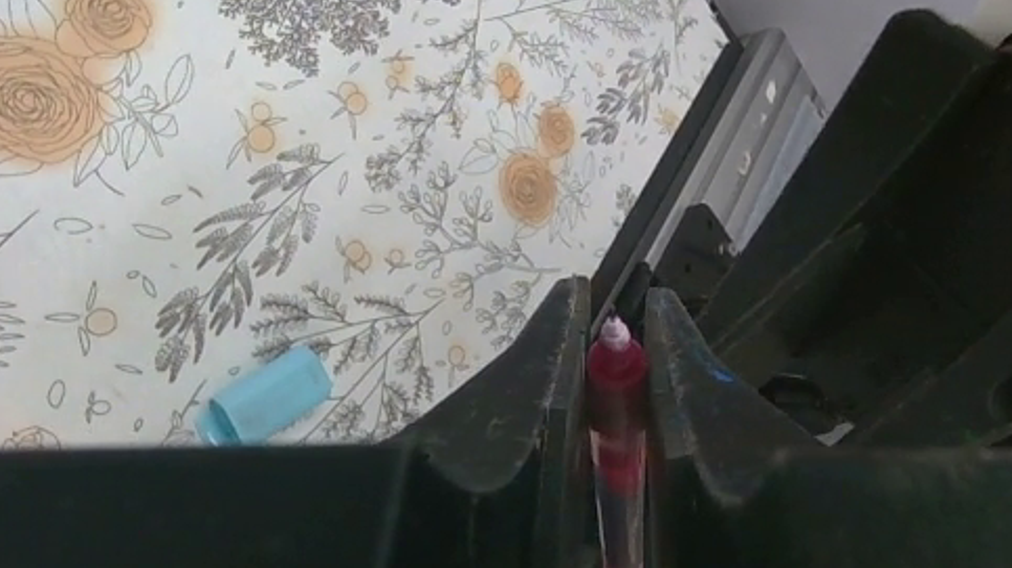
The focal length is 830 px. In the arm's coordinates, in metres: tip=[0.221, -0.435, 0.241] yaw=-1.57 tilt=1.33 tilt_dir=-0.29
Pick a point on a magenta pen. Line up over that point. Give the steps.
Magenta pen: at (614, 363)
Going straight down, the gripper lands at: (149, 379)
Error right in the image ≈ -0.015 m, after correcting for the viewing angle (in raw pixels, the point is right of the landing spot)
Error up in the image ≈ -0.013 m
Image right, in the arm's axes = (cos(yaw), sin(yaw)) = (cos(-1.57), sin(-1.57)) = (0.001, -1.000)
Image up, in the arm's axes = (-sin(yaw), cos(yaw)) = (1.000, 0.001)
Move = error right * image right + error up * image up = -0.015 * (0.001, -1.000) + (-0.013) * (1.000, 0.001) = (-0.013, 0.015) m
Goal = tip + move = (0.221, -0.435) + (-0.013, 0.015) = (0.208, -0.420) m
Distance to move = sqrt((-0.013)^2 + 0.015^2) = 0.01985 m
Already lined up (within 0.02 m)? 0.01985 < 0.02, so yes
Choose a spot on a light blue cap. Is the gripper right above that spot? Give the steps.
Light blue cap: at (275, 395)
Going straight down, the gripper lands at: (149, 379)
Error right in the image ≈ 0.037 m
Error up in the image ≈ -0.003 m
Image right, in the arm's axes = (cos(yaw), sin(yaw)) = (cos(-1.57), sin(-1.57)) = (0.001, -1.000)
Image up, in the arm's axes = (-sin(yaw), cos(yaw)) = (1.000, 0.001)
Move = error right * image right + error up * image up = 0.037 * (0.001, -1.000) + (-0.003) * (1.000, 0.001) = (-0.003, -0.037) m
Goal = tip + move = (0.221, -0.435) + (-0.003, -0.037) = (0.218, -0.472) m
Distance to move = sqrt((-0.003)^2 + (-0.037)^2) = 0.037 m
Lined up (within 0.02 m)? 0.037 >= 0.02, so no
